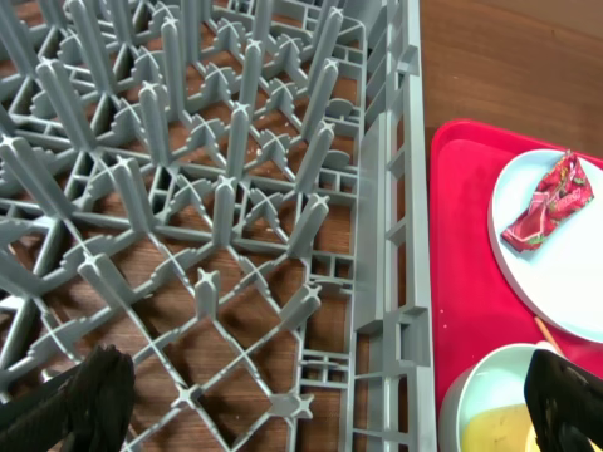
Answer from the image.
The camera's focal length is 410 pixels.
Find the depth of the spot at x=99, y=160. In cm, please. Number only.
28.8

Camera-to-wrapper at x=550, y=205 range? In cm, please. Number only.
35.8

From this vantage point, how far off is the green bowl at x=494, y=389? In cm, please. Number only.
25.8

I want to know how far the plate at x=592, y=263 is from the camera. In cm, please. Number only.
36.0

